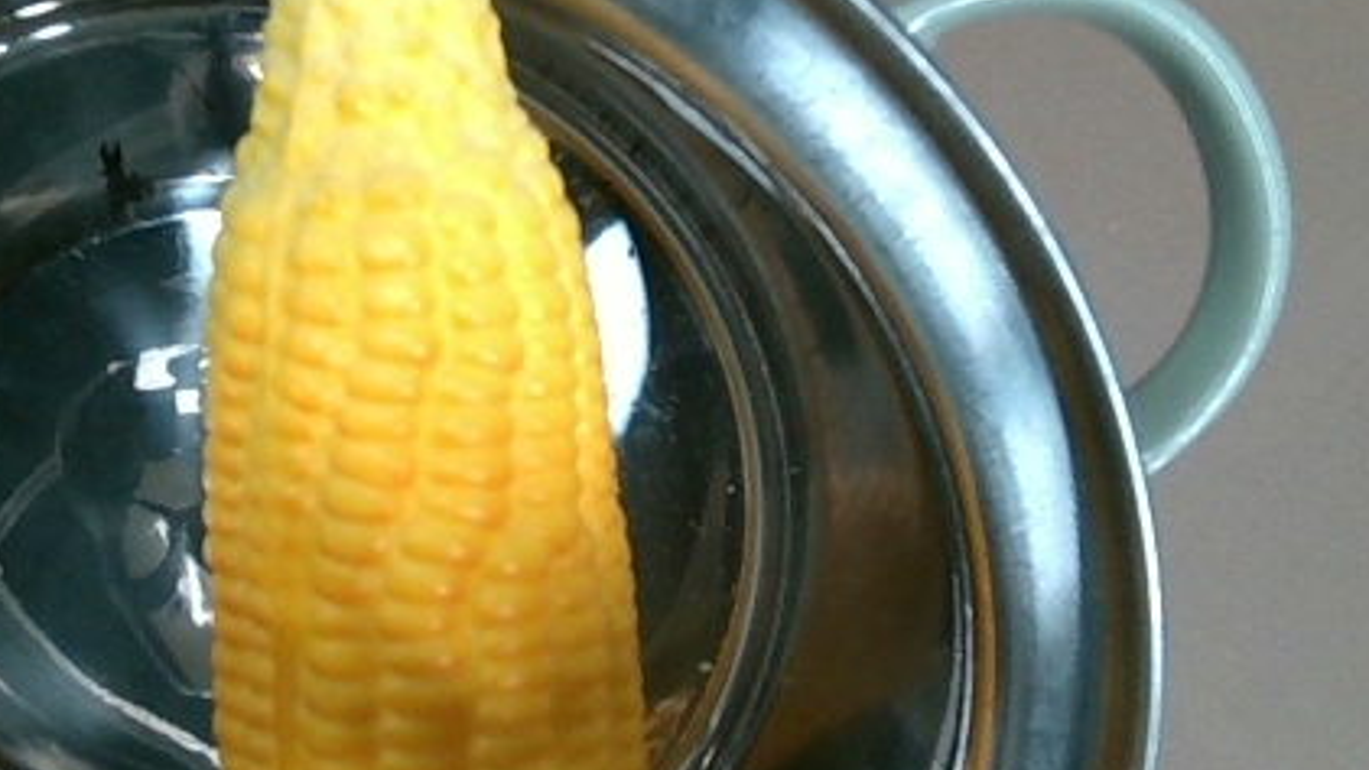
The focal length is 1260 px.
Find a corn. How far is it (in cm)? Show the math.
Location: (424, 566)
Edge pixels: (207, 505), (616, 477)
Span in the image = √((616 - 207)² + (505 - 477)²) = 410 px
Actual span ≈ 4.8 cm
Distance = focal length × actual span / span in the image = 1260 × 4.8 / 410 = 14.8 cm
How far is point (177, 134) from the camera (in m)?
0.218
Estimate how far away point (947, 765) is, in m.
0.171
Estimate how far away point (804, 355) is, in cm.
23.6
